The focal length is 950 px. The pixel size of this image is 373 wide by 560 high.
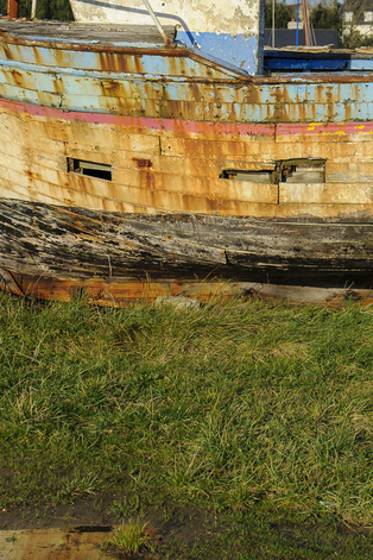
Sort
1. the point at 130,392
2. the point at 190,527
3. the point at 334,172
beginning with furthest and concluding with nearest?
1. the point at 334,172
2. the point at 130,392
3. the point at 190,527

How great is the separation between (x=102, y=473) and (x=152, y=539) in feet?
2.27

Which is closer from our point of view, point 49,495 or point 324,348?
point 49,495

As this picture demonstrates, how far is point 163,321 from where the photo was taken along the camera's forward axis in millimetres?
7323

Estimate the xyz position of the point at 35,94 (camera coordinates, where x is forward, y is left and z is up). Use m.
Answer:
(7.61, 1.20, 1.48)

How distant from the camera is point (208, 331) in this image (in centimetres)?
714

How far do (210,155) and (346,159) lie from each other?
3.55 ft

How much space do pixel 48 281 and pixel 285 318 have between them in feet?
6.95

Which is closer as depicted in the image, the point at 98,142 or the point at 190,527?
the point at 190,527

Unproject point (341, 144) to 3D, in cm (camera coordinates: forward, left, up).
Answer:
(748, -123, 108)

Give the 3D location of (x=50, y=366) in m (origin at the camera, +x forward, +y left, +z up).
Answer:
(6.31, 0.89, -0.57)

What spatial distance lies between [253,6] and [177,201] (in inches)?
78.1

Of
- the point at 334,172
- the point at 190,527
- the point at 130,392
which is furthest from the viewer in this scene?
the point at 334,172

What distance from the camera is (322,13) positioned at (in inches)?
2039

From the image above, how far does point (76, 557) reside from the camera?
4.41 metres

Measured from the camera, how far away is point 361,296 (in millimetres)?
8042

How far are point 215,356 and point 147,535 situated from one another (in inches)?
87.2

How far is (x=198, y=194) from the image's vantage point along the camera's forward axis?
25.2ft

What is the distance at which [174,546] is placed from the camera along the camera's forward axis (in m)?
4.40

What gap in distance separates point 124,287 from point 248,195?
1.37 metres

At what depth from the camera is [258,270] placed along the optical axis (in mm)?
7945

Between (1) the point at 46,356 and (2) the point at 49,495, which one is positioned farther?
(1) the point at 46,356

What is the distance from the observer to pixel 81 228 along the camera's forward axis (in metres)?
7.91
